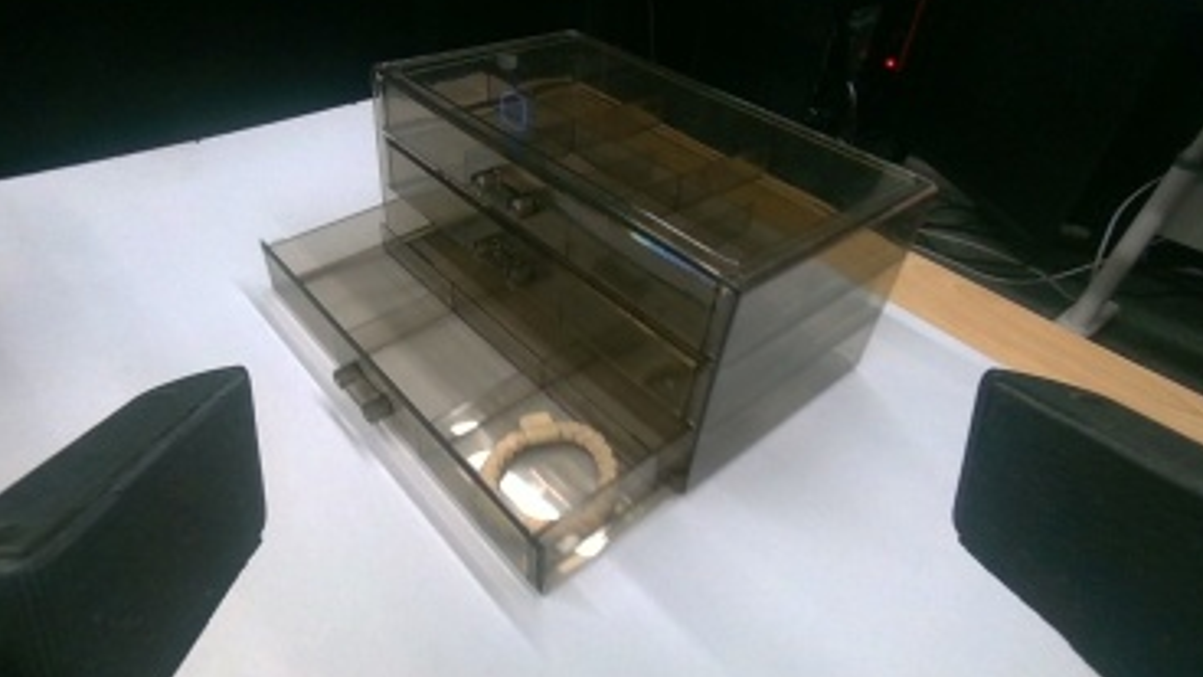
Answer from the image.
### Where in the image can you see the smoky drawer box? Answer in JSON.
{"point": [622, 260]}

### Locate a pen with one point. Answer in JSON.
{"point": null}

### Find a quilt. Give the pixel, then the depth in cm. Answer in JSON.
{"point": null, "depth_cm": null}

